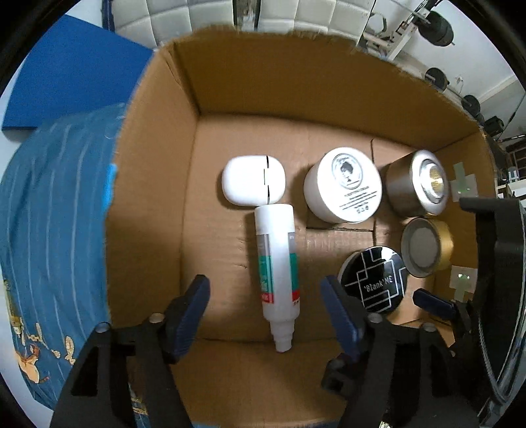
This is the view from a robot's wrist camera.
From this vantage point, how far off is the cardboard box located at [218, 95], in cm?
15.8cm.
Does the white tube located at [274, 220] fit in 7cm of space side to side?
Yes.
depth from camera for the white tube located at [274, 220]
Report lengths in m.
0.157m.
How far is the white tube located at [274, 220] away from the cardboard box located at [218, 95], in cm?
12.7cm.
